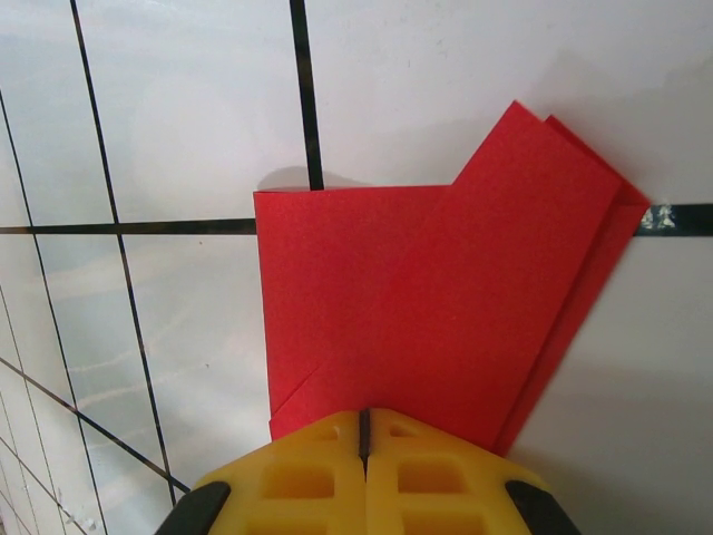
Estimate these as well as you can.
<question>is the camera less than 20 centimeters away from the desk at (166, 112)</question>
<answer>Yes</answer>
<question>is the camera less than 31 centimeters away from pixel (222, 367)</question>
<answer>Yes</answer>
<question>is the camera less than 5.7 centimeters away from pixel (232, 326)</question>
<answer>No</answer>
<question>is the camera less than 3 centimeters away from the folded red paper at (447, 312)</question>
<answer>No</answer>
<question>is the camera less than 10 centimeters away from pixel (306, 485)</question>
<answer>Yes</answer>
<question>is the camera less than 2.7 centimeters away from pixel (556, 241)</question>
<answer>No</answer>
